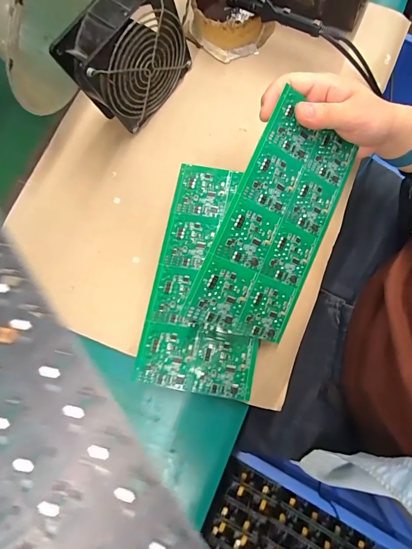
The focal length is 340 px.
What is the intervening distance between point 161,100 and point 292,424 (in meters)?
0.457

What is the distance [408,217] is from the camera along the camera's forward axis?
17.50 inches

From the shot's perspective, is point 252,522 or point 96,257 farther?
point 252,522

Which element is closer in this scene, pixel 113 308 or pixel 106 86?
pixel 106 86

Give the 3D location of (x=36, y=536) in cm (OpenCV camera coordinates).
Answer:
(-5.9, 9.3, 16.1)

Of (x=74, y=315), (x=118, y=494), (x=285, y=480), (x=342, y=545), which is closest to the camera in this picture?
(x=118, y=494)

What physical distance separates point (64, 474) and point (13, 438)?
0.025 meters

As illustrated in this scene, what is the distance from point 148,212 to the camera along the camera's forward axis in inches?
15.59

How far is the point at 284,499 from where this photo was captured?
849 mm

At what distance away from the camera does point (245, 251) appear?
302 millimetres

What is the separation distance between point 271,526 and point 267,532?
0.015m

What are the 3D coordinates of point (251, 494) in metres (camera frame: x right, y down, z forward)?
(0.118, 0.474, 0.860)

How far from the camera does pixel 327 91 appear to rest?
0.277 metres

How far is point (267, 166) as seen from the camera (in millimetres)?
286

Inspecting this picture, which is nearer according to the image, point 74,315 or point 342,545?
point 74,315

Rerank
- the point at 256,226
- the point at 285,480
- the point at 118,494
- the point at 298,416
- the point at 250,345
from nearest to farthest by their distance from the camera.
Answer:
1. the point at 118,494
2. the point at 256,226
3. the point at 250,345
4. the point at 298,416
5. the point at 285,480

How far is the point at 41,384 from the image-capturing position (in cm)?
16.4

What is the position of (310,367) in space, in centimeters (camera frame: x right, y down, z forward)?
(15.4, 12.4, 49.2)

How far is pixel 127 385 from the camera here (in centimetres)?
37.5

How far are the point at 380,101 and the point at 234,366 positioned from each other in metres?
0.300

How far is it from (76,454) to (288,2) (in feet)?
1.533

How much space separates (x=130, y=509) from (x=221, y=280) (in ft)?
0.562

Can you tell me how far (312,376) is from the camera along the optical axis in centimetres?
49.2
